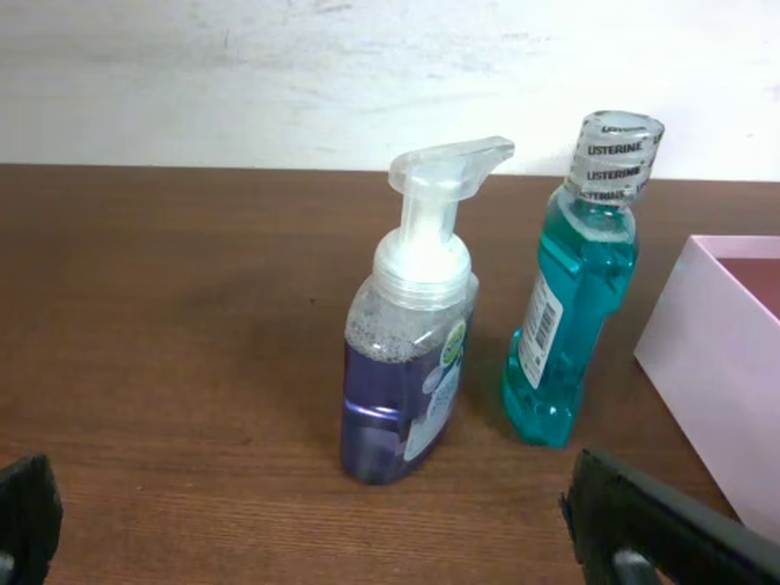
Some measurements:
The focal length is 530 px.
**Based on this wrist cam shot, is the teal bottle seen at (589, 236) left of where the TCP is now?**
No.

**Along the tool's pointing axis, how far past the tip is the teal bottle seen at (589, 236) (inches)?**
5.8 in.

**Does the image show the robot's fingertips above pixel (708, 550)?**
Yes.

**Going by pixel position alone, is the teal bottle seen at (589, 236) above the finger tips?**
Yes.

